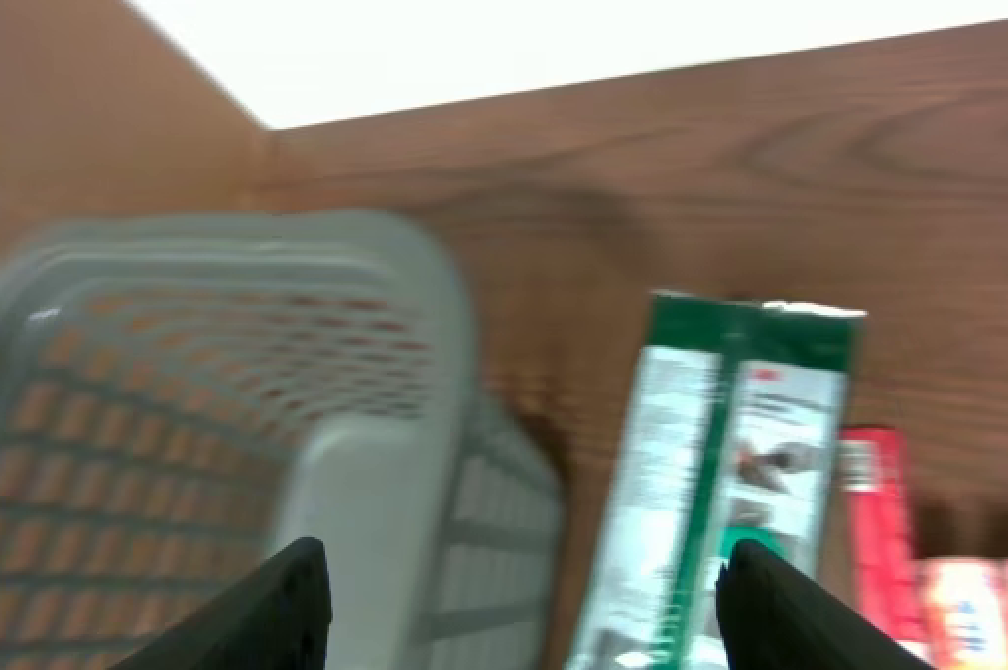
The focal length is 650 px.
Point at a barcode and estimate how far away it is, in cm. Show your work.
Position in the image: (860, 466)
Edge pixels: (860, 441), (860, 490)
Apparent size = 490 - 441 = 49 px
Actual size: about 3.1 cm
Distance from the camera = focal length * actual size / apparent size = 650 * 3.1 / 49 = 41.1 cm
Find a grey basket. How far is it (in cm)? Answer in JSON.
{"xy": [203, 397], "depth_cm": 45.0}
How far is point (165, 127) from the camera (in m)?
0.64
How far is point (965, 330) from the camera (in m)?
0.41
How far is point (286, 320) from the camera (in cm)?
34.3
